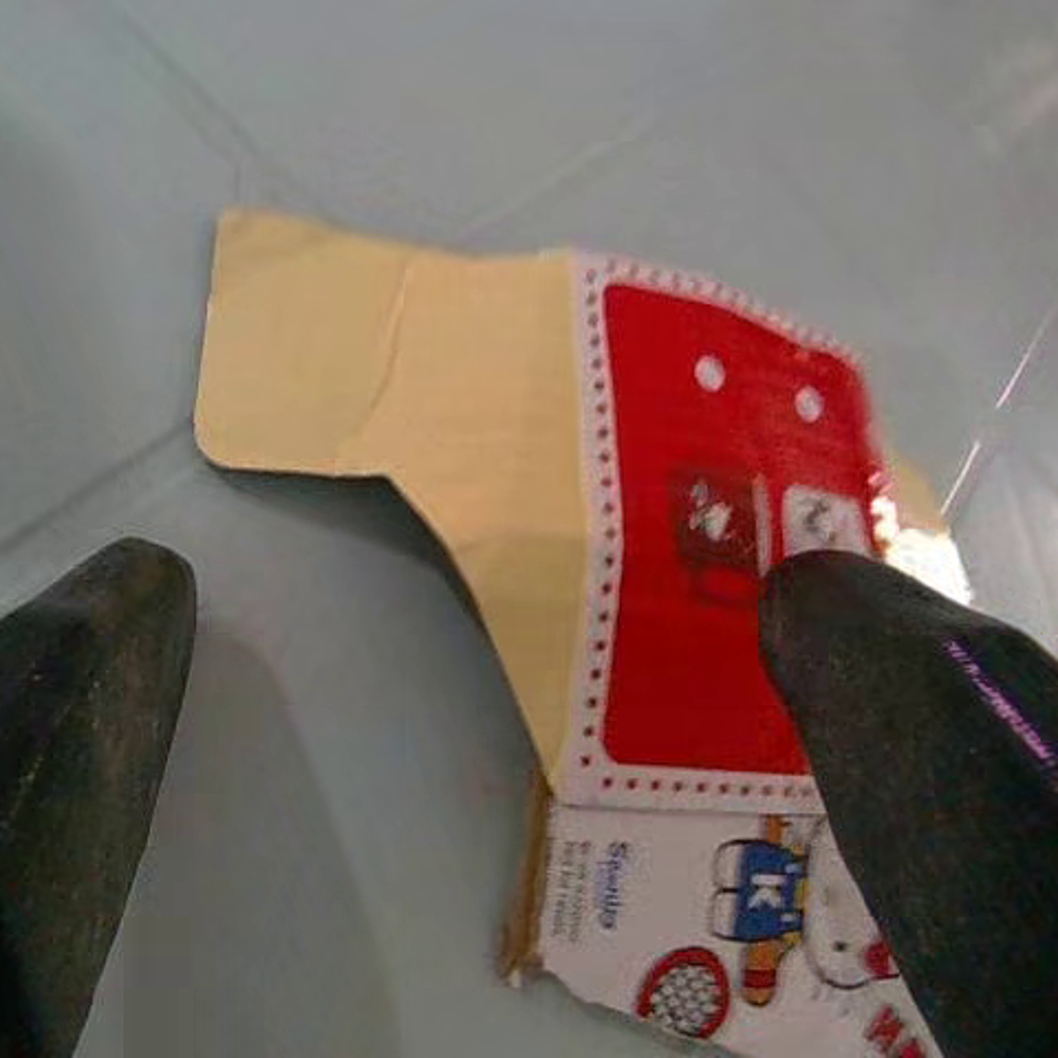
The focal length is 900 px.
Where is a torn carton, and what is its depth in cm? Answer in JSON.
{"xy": [627, 571], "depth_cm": 11.8}
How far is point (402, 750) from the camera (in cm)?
11.5
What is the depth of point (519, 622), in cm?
11.7
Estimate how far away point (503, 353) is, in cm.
13.0
